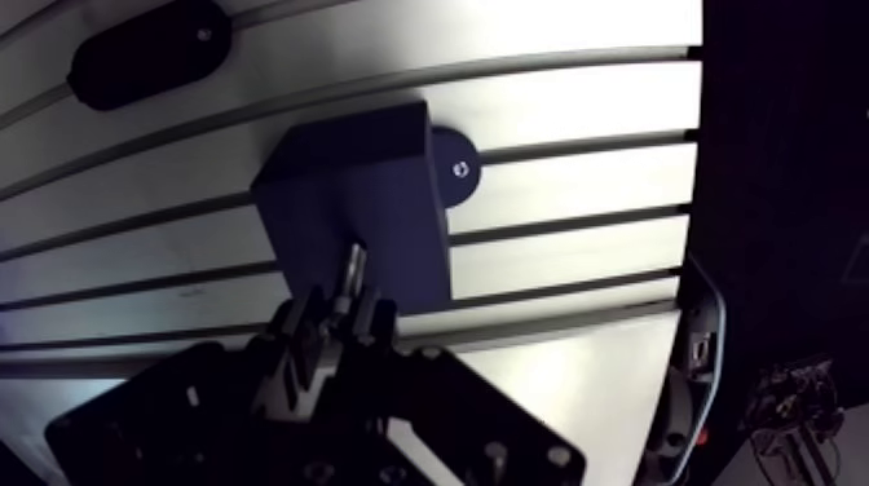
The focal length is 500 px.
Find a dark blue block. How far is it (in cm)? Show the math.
Location: (345, 184)
Edges: (268, 232), (441, 204)
Size in the image = sqrt((441 - 268)**2 + (232 - 204)**2) = 175 px
Actual size ~ 7.5 cm
Depth = focal length * actual size / size in the image = 500 * 7.5 / 175 = 21.4 cm
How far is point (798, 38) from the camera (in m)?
1.05
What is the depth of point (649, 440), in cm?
43.1
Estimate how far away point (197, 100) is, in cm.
24.1
